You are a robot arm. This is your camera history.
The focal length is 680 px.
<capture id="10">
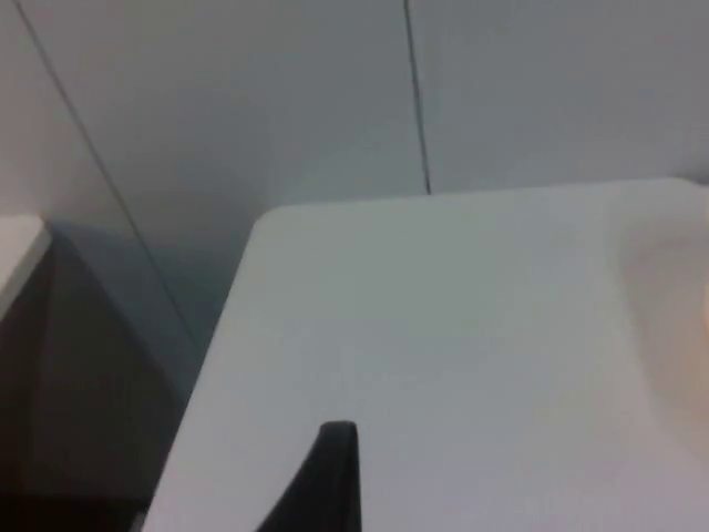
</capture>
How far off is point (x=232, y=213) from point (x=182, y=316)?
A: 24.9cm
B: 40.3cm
A
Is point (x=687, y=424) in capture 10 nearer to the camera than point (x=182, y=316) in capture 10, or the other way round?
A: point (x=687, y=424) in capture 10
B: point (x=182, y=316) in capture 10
A
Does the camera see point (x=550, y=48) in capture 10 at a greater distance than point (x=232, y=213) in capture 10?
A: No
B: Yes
A
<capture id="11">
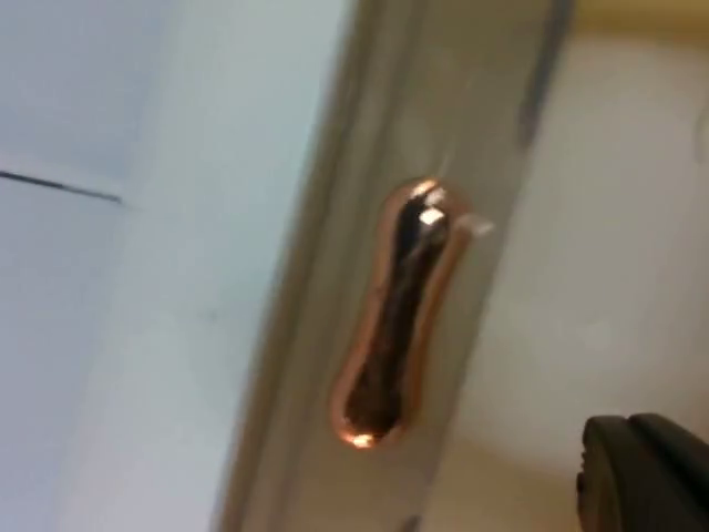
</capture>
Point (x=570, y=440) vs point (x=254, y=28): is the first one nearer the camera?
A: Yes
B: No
A
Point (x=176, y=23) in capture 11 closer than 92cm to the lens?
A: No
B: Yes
B
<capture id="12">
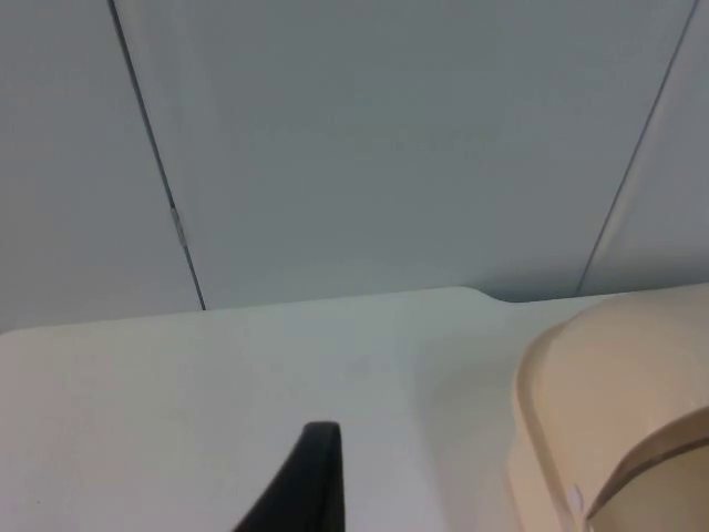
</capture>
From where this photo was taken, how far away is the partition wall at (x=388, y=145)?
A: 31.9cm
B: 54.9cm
B
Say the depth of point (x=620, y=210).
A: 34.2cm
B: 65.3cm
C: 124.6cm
B
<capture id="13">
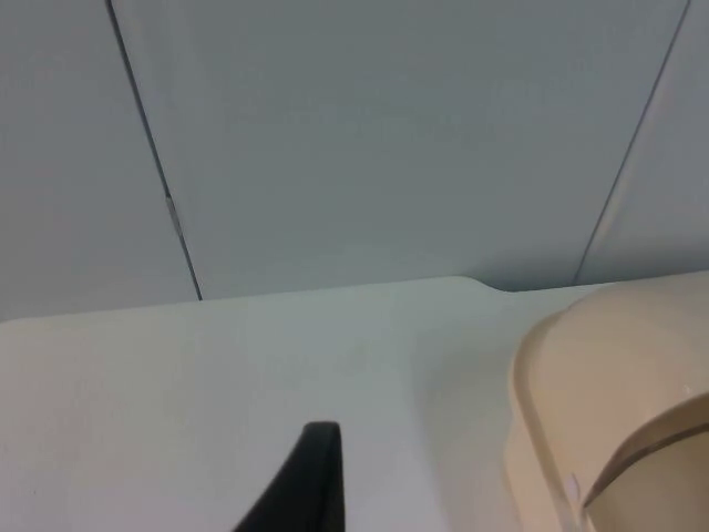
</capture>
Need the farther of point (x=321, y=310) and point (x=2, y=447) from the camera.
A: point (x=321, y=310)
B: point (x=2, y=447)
A
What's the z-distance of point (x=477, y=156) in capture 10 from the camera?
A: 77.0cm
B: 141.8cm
A
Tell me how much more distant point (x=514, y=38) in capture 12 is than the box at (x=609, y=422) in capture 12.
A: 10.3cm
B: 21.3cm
A
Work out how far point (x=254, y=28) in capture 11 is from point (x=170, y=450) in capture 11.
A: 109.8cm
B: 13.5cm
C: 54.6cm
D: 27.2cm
D
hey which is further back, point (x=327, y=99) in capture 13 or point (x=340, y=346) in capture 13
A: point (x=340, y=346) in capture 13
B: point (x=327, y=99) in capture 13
A
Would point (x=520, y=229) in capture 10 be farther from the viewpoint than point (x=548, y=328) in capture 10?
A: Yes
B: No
A
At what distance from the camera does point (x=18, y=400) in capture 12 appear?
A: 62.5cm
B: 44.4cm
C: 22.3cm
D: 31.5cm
A
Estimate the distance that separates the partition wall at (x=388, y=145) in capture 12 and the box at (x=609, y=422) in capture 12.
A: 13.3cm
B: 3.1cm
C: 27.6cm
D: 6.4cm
C
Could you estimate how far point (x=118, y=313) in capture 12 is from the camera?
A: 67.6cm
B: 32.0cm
A
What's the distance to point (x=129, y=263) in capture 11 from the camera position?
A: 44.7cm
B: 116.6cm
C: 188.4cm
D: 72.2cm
A
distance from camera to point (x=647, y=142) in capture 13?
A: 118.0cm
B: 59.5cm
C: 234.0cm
B
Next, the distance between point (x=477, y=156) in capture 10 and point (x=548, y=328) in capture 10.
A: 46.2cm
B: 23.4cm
B
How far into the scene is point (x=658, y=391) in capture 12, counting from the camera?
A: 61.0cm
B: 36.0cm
B
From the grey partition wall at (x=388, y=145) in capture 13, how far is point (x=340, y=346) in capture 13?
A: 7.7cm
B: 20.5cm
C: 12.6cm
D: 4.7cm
B
